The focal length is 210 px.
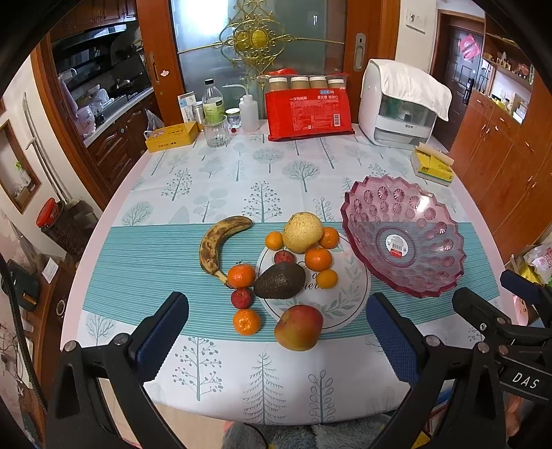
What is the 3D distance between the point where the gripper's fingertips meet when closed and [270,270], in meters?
0.19

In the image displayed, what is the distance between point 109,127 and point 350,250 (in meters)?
1.72

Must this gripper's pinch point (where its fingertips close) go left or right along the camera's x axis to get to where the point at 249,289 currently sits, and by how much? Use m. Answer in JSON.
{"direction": "left", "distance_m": 0.041}

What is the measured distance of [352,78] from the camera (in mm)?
586

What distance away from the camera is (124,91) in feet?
4.07

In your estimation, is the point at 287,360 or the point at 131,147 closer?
the point at 287,360

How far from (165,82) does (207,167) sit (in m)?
0.47

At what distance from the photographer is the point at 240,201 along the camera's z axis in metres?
0.47

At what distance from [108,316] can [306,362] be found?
386 millimetres

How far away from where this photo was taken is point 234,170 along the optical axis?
0.54 metres

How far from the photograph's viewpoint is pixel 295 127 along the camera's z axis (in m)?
0.59

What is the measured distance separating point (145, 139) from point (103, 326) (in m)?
1.85

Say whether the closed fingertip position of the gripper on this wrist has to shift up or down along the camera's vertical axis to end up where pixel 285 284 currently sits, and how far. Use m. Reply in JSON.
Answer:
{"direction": "down", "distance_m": 0.040}

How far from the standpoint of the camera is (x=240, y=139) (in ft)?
2.11

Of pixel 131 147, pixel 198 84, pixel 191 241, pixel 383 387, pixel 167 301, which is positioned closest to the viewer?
pixel 167 301

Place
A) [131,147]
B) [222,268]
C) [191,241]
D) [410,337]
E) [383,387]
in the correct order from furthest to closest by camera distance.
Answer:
[131,147] > [191,241] > [222,268] > [383,387] > [410,337]

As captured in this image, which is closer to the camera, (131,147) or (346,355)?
(346,355)

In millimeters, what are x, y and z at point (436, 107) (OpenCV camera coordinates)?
(518, -403, 435)

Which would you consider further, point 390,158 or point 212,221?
point 390,158

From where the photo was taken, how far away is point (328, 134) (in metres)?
0.66

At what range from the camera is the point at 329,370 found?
0.27 m

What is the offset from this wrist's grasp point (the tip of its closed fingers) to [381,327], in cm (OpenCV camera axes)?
(5.4, 1.2, -4.0)

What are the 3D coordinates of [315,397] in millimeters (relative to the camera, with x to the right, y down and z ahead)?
(60, 239, 240)

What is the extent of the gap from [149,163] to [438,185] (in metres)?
0.95

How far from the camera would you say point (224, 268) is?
1.225 feet

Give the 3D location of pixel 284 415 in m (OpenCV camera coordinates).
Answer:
(0.015, 0.263, 0.225)

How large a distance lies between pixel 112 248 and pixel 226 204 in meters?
0.31
